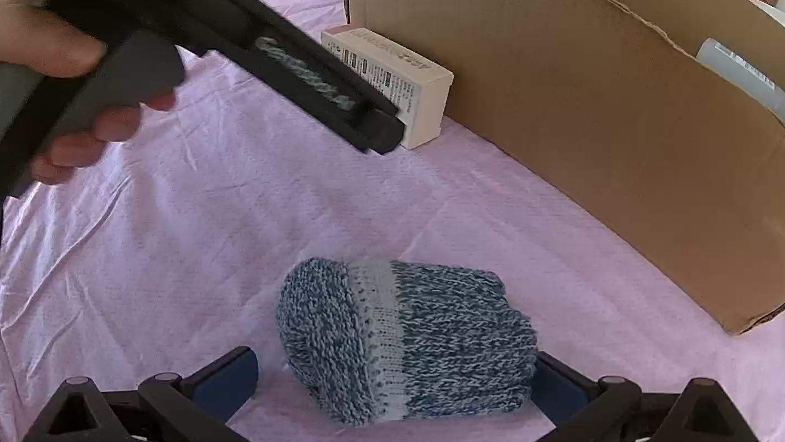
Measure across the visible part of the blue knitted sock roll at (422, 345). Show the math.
True span ≈ 7.8 cm
Endpoints: (282, 339), (536, 350)
Apparent span = √((536 − 282)² + (350 − 339)²) = 254 px
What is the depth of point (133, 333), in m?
0.155
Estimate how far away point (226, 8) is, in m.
0.103
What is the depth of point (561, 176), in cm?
19.6
